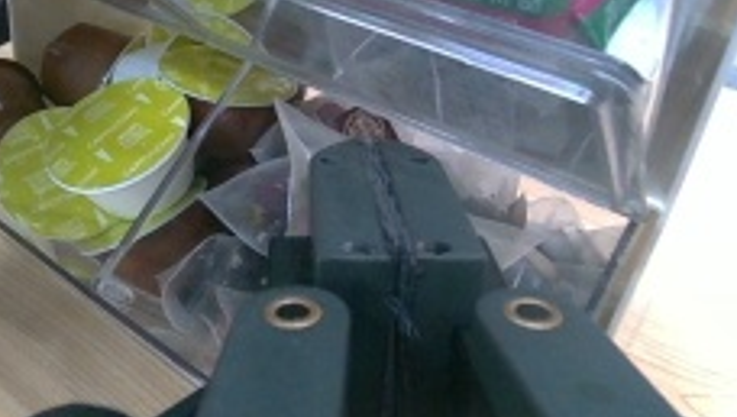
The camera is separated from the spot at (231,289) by 21.8 cm.
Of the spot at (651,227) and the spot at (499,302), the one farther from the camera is the spot at (651,227).
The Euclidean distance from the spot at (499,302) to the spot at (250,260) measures 17.2 cm.
